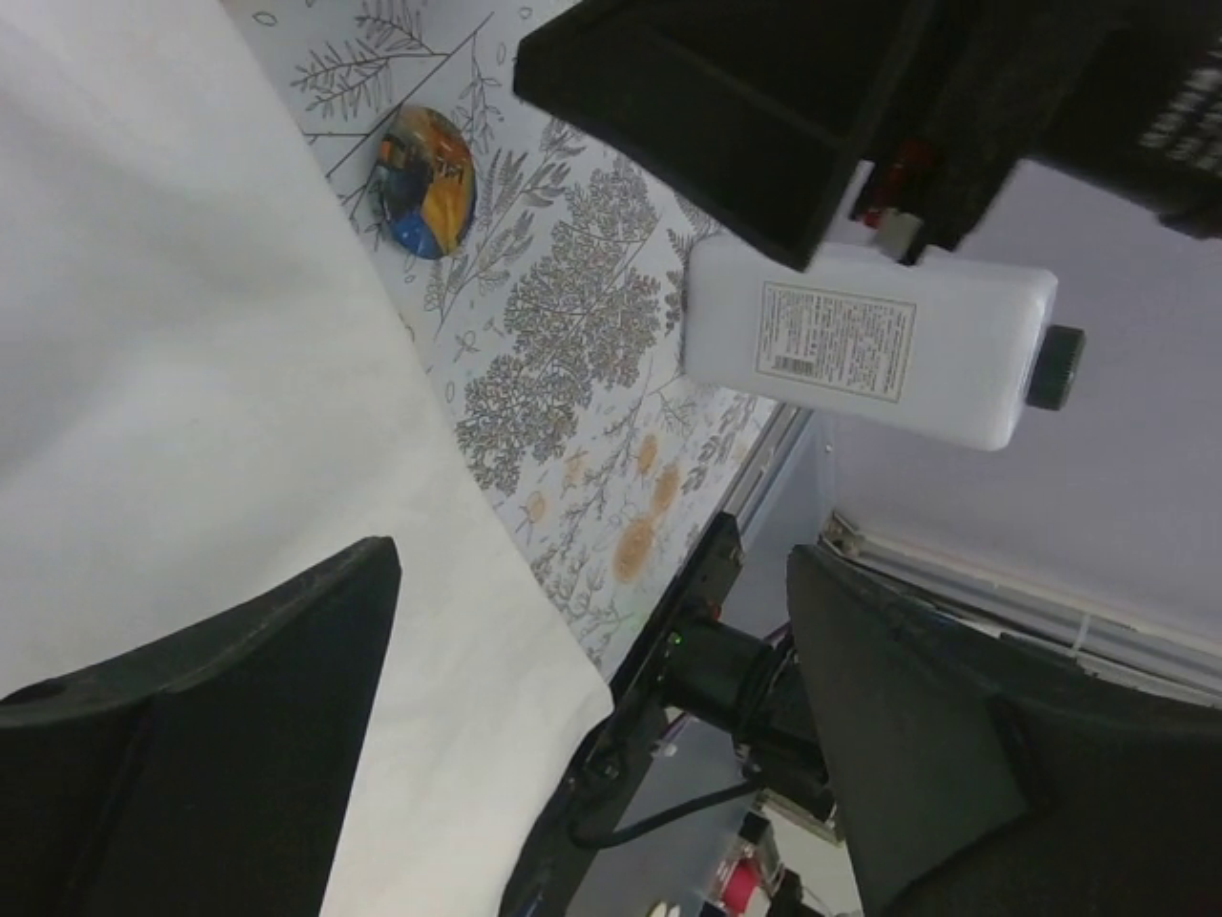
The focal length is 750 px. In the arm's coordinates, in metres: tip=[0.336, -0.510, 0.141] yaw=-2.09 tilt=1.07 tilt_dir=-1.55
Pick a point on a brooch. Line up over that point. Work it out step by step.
Brooch: at (424, 153)
Going straight down, the gripper lands at: (253, 442)
Error right in the image ≈ 0.065 m
Error up in the image ≈ 0.072 m
Image right, in the arm's axes = (cos(yaw), sin(yaw)) = (cos(-2.09), sin(-2.09)) = (-0.496, -0.868)
Image up, in the arm's axes = (-sin(yaw), cos(yaw)) = (0.868, -0.496)
Move = error right × image right + error up × image up = 0.065 × (-0.496, -0.868) + 0.072 × (0.868, -0.496) = (0.030, -0.092) m
Target = tip + move = (0.336, -0.510) + (0.030, -0.092) = (0.366, -0.602) m
Length of the move = √(0.030² + (-0.092)²) = 0.097 m
Already lined up (within 0.02 m)? 0.097 ≥ 0.02, so no
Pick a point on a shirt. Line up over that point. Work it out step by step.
Shirt: at (172, 383)
Going straight down, the gripper lands at: (253, 442)
Error right in the image ≈ -0.018 m
Error up in the image ≈ 0.022 m
Image right, in the arm's axes = (cos(yaw), sin(yaw)) = (cos(-2.09), sin(-2.09)) = (-0.496, -0.868)
Image up, in the arm's axes = (-sin(yaw), cos(yaw)) = (0.868, -0.496)
Move = error right × image right + error up × image up = -0.018 × (-0.496, -0.868) + 0.022 × (0.868, -0.496) = (0.028, 0.005) m
Target = tip + move = (0.336, -0.510) + (0.028, 0.005) = (0.364, -0.505) m
Length of the move = √(0.028² + 0.005²) = 0.028 m
Already lined up (within 0.02 m)? 0.028 ≥ 0.02, so no
